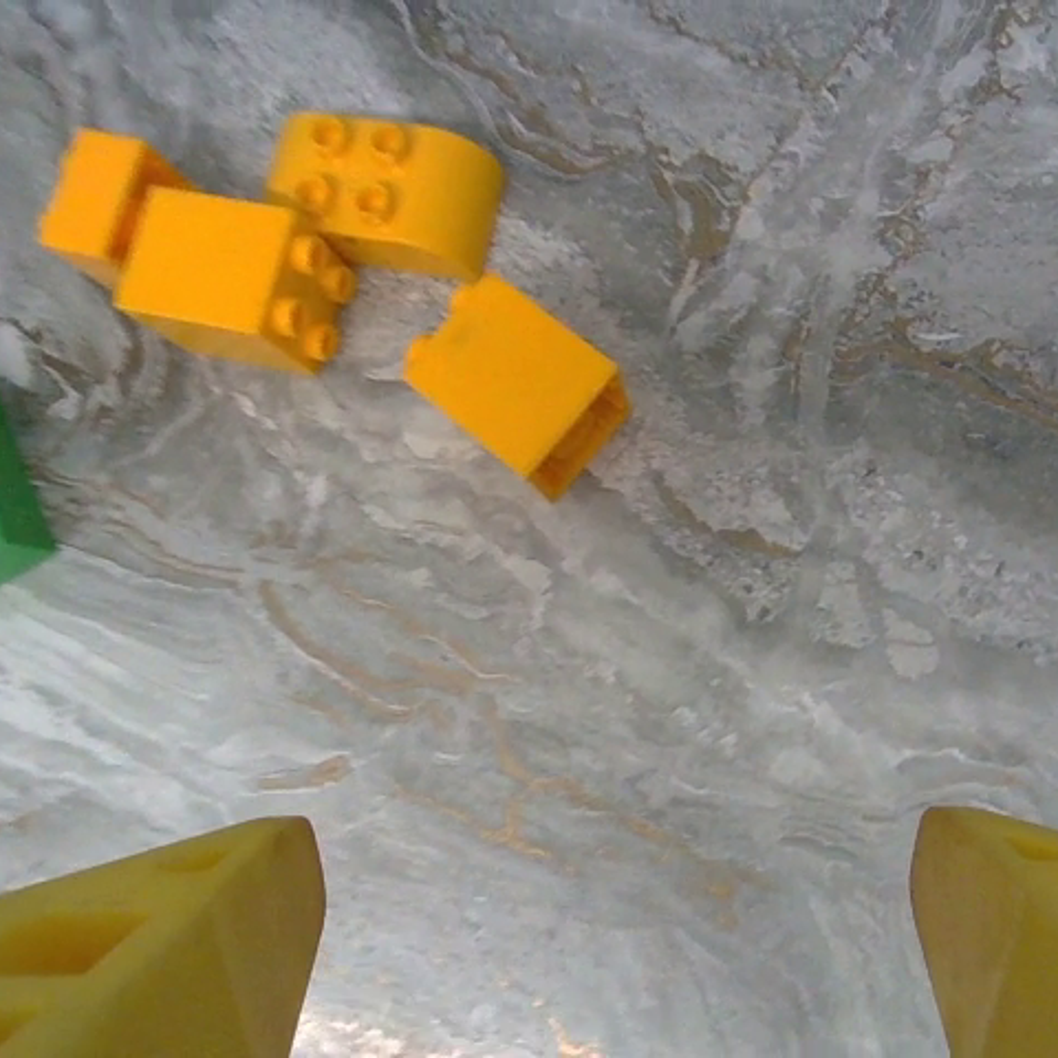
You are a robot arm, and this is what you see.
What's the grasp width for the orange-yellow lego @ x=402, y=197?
3.5 cm
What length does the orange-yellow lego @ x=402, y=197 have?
5.7 cm
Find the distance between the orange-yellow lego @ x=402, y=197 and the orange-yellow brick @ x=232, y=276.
4.5 cm
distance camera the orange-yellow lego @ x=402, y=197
21.2 cm
